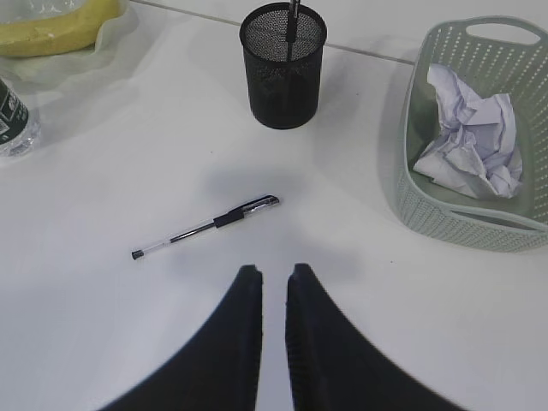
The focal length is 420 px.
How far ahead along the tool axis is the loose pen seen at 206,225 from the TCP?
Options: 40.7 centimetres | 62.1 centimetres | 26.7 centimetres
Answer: 26.7 centimetres
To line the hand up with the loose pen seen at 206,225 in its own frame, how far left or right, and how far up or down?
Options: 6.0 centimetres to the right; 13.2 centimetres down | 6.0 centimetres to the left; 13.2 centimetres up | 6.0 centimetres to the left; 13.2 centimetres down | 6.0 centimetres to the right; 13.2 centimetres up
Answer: 6.0 centimetres to the left; 13.2 centimetres down
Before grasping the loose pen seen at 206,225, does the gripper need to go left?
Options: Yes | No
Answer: Yes
